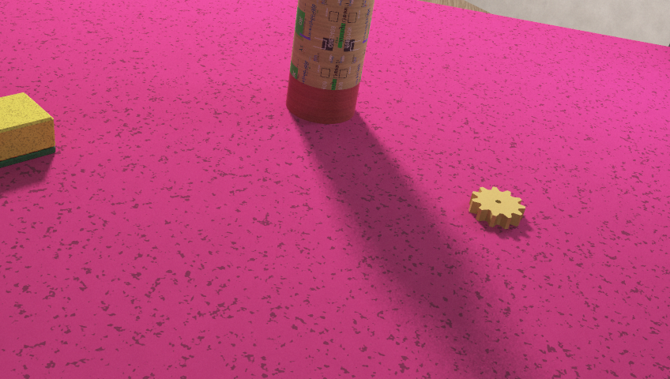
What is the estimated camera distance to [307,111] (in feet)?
2.595

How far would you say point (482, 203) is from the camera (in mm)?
687

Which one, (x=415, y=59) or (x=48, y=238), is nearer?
(x=48, y=238)

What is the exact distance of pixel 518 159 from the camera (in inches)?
31.22

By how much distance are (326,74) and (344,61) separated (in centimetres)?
2.2

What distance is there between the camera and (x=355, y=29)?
74.5 centimetres

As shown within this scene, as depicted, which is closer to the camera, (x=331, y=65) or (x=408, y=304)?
(x=408, y=304)

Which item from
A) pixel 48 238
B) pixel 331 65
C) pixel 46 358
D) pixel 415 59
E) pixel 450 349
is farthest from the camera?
pixel 415 59

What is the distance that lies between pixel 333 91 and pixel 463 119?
166mm

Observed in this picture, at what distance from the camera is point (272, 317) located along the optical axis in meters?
0.543

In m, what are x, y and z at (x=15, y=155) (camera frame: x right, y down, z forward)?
(-0.274, -0.029, 0.650)

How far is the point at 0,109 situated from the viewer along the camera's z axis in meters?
0.657

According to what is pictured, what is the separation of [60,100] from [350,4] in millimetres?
304

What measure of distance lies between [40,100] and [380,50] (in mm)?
431

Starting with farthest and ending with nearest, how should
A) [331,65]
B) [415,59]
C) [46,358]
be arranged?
[415,59], [331,65], [46,358]

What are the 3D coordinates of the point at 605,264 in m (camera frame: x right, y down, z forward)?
(0.234, 0.065, 0.657)

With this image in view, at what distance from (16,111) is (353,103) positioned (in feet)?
1.089

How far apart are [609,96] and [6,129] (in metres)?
0.711

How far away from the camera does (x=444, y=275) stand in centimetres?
61.1

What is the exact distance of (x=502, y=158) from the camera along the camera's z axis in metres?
0.789

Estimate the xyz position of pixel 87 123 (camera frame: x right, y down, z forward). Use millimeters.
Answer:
(-238, -63, 728)

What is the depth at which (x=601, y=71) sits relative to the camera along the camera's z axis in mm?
1036

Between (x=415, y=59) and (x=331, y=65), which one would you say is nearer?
(x=331, y=65)
